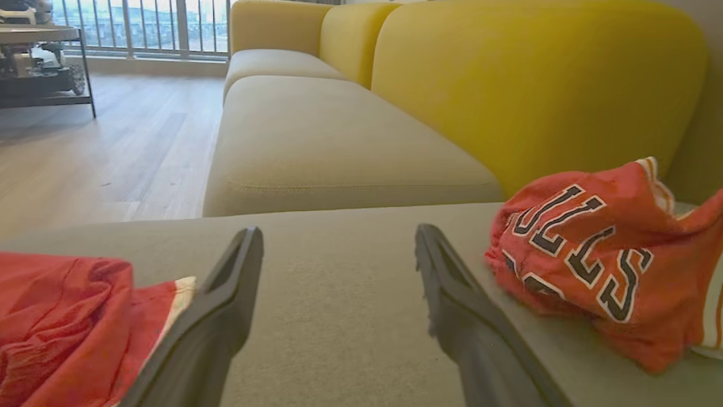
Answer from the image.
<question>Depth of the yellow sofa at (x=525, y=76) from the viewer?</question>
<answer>785 millimetres</answer>
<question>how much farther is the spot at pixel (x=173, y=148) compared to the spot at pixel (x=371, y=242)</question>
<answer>1294 millimetres</answer>
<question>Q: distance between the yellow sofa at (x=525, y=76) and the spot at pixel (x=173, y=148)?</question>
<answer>1503 millimetres</answer>
